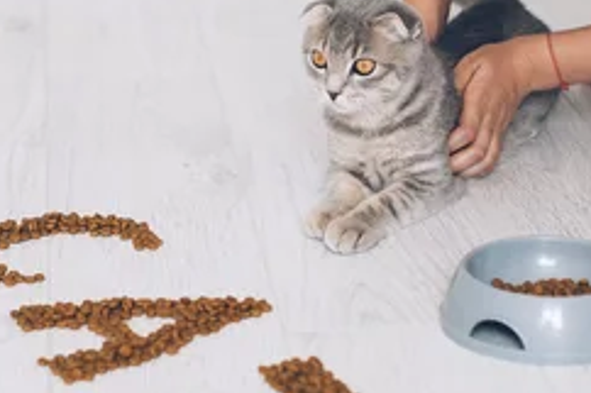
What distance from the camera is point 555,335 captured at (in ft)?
4.74

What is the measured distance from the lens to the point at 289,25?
237cm

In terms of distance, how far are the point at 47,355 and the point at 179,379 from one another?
0.12m

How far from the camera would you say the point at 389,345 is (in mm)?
1498

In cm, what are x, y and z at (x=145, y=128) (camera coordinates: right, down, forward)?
(-17, -8, 200)

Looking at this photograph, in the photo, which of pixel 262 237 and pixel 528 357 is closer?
pixel 528 357

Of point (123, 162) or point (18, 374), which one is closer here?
point (18, 374)

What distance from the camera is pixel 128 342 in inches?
58.2

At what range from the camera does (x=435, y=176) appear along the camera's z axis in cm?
176

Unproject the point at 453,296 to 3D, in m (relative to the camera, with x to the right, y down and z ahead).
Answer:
(0.14, 0.09, 1.51)

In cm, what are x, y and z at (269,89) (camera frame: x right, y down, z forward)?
(-3, -13, 214)

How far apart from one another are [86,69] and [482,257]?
2.68ft

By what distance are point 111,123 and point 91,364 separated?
616 millimetres

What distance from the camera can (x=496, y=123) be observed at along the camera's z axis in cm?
180

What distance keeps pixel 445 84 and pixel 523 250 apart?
0.26 metres

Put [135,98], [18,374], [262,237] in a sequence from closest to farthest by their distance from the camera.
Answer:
[18,374] < [262,237] < [135,98]

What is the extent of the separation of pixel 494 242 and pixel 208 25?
923 mm

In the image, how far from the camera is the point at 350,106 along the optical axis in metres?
1.72

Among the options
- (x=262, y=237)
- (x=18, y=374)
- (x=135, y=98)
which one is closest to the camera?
(x=18, y=374)

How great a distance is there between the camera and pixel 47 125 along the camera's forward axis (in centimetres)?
201

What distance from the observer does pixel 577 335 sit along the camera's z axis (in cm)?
144

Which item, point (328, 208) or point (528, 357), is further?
point (328, 208)

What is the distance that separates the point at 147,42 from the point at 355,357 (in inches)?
36.8
